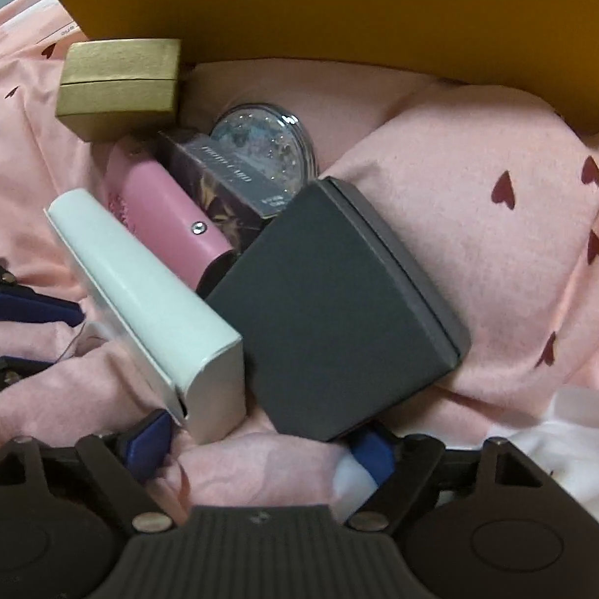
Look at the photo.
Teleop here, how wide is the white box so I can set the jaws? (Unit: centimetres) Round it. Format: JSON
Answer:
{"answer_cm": 3}
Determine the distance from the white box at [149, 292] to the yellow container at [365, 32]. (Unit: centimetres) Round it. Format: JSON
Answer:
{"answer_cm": 15}
